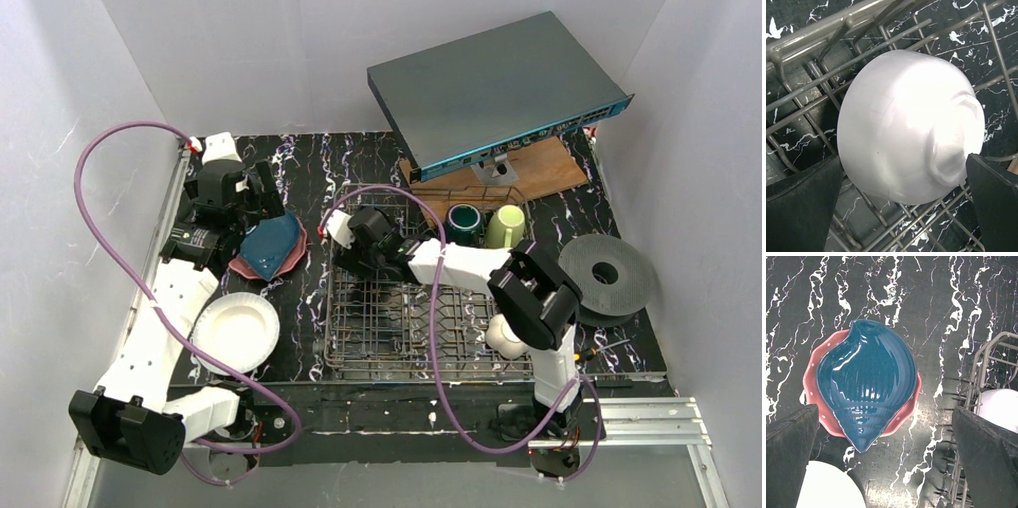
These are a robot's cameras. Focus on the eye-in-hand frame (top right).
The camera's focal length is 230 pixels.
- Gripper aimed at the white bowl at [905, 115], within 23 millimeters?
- no
